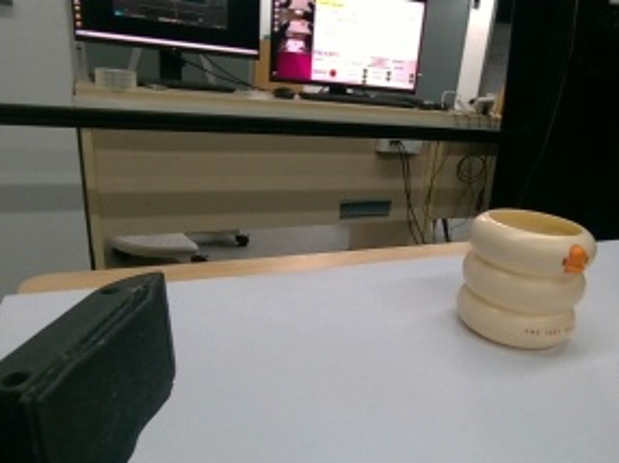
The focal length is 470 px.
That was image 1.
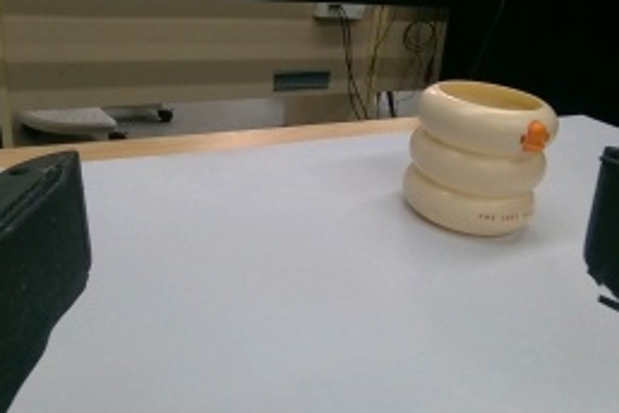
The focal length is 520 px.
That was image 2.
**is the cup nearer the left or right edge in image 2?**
right

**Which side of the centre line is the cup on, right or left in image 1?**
right

